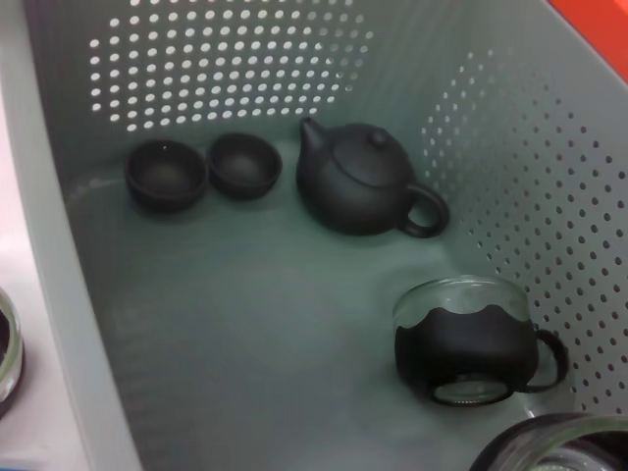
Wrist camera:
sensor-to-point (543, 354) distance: 0.35 metres
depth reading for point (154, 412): 0.30 metres
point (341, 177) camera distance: 0.37 metres
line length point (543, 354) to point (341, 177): 0.16 metres
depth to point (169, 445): 0.30 metres
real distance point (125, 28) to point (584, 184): 0.25 metres
